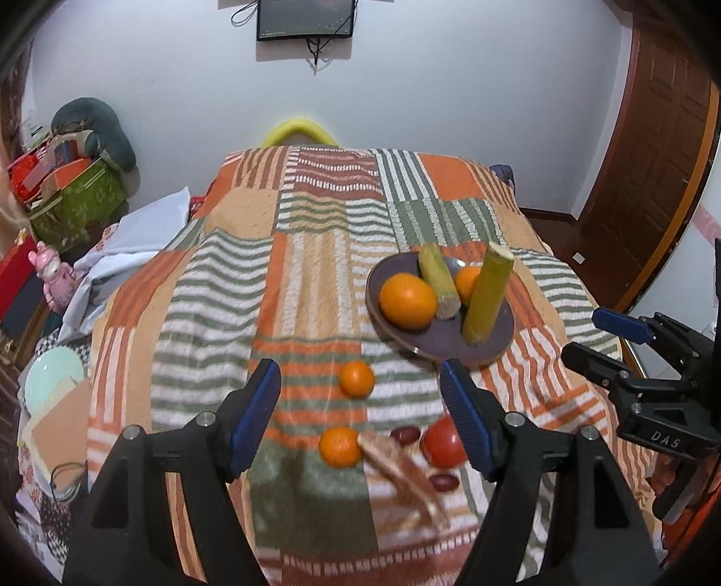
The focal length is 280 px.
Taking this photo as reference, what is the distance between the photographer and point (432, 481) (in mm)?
190

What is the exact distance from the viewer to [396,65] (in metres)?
0.959

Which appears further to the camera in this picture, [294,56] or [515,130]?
[515,130]

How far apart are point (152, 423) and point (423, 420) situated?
0.905 ft

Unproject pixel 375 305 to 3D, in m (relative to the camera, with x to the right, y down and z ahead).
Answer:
(0.017, 0.014, 0.303)

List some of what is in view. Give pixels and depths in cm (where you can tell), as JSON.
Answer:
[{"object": "wooden door", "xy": [656, 156]}, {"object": "dark round plate", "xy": [445, 339], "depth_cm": 30.4}, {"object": "wall screen", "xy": [305, 17]}, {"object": "blurred brown stick", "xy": [401, 471], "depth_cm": 17.7}, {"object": "red tomato", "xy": [445, 441], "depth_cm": 19.6}, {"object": "cloth", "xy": [315, 270], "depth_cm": 36.8}]

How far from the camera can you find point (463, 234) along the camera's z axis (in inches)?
17.93

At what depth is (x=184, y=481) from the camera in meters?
0.047

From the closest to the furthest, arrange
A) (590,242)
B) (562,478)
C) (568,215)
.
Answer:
(562,478)
(590,242)
(568,215)

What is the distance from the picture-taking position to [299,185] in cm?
47.3

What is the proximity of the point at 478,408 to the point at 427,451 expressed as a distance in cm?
15.8

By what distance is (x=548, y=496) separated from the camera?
0.170m

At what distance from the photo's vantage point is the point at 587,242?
1.644 metres

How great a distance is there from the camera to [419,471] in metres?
0.196

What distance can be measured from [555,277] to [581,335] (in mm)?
125

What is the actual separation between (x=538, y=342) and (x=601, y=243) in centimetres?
205.0

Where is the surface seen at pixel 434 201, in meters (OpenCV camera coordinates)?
(0.141, -0.175, 0.507)
